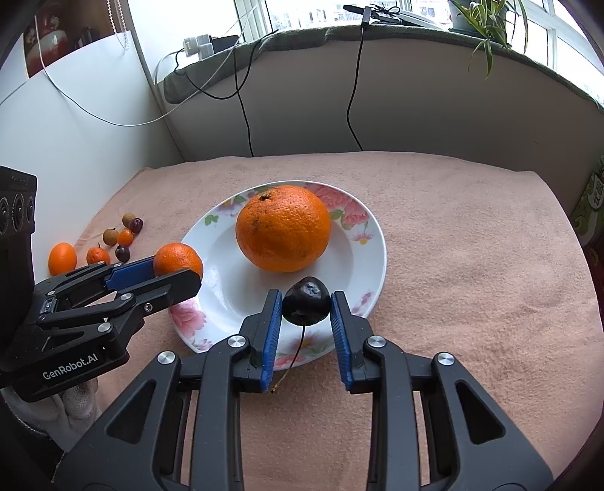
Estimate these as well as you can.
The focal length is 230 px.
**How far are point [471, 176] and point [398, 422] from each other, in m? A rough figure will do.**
0.30 m

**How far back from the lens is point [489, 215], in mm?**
189 mm

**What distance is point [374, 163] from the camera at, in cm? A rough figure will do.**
28 cm

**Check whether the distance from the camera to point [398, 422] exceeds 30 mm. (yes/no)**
Yes

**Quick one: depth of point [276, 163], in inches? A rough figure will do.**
13 in

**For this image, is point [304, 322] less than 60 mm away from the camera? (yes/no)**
No

